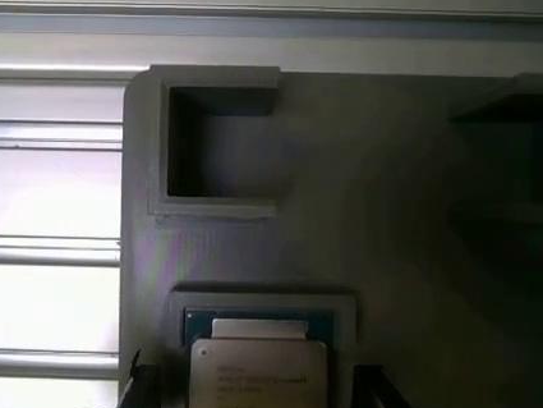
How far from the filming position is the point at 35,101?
0.546 feet

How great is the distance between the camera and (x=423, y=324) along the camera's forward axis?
0.171 metres

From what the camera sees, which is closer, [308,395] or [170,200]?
[170,200]

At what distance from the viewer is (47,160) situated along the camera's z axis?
0.545 ft

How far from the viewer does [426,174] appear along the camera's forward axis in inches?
6.75

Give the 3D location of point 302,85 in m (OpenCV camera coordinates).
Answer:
(0.010, -0.039, 0.169)

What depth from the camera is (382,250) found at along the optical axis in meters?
0.169

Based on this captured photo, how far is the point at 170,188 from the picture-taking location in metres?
0.132

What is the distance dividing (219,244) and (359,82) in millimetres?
70

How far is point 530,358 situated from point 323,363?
73mm

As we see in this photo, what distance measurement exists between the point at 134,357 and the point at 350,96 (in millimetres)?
111

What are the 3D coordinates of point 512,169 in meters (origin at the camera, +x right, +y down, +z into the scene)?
(0.079, -0.011, 0.174)

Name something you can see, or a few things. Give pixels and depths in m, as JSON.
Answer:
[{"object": "holder", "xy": [383, 234], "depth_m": 0.170}, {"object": "cpu", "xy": [258, 404], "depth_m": 0.151}]

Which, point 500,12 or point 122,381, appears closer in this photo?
point 122,381

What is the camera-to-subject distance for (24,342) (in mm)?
165

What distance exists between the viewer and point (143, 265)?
0.529ft

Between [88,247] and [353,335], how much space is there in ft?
0.302

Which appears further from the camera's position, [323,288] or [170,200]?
[323,288]
